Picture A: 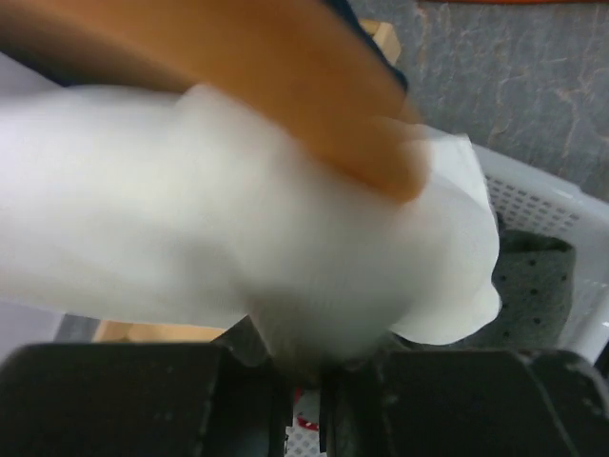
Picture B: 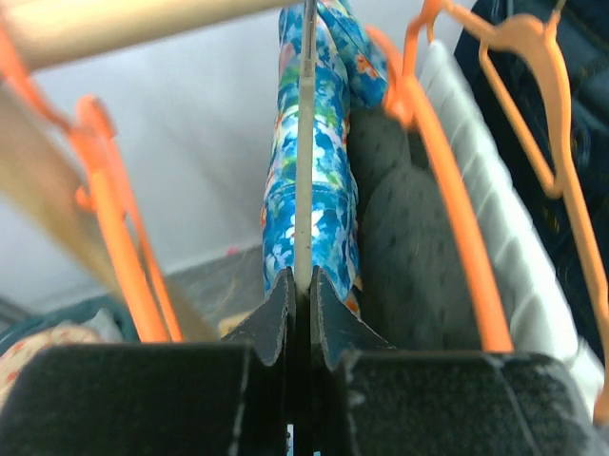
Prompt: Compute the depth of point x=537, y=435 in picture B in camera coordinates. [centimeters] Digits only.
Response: 2.9

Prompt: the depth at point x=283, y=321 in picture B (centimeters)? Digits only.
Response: 9.0

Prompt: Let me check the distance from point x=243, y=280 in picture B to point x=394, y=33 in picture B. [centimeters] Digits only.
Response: 48.6

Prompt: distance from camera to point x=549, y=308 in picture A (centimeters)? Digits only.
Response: 27.1

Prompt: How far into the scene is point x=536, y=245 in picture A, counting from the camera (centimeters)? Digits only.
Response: 28.7

